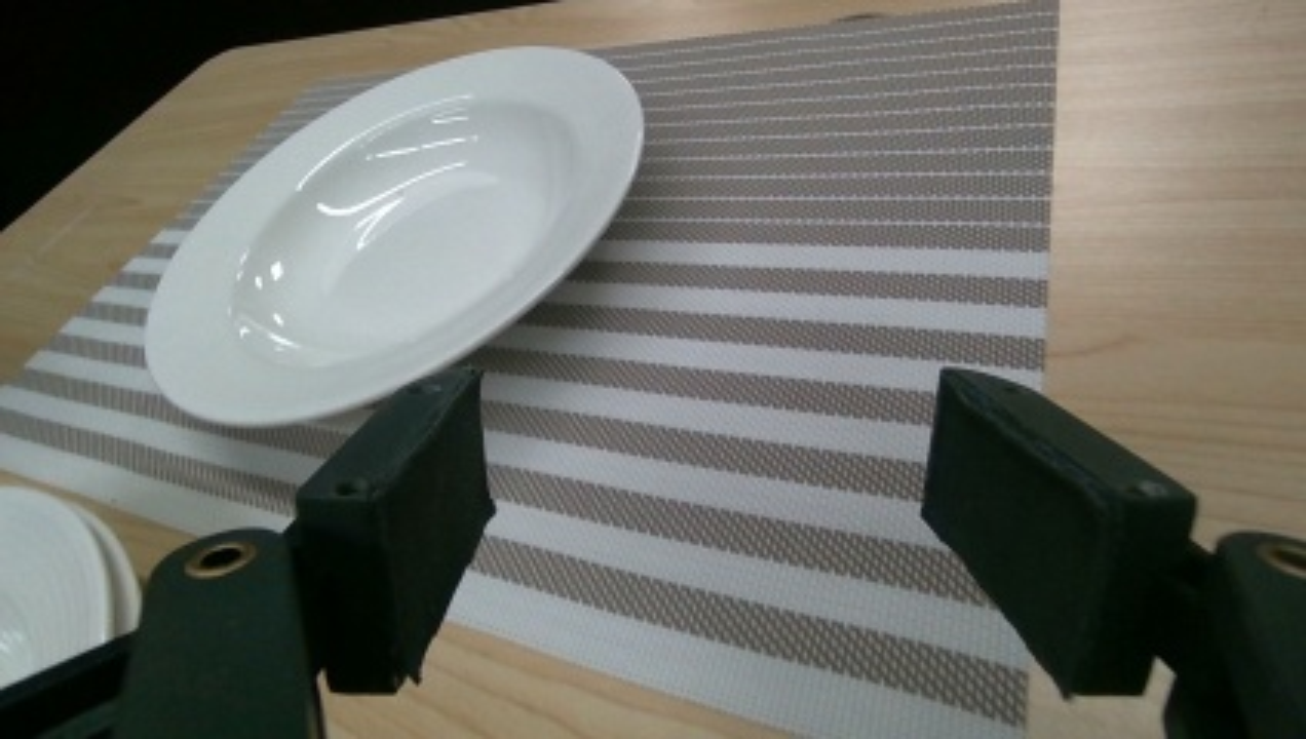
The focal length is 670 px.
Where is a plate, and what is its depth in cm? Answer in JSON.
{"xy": [411, 223], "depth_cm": 30.7}
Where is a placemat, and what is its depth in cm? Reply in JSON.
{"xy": [713, 561], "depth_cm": 17.6}
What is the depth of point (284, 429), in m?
0.256
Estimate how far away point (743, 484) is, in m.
0.186
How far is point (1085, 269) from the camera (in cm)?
19.4
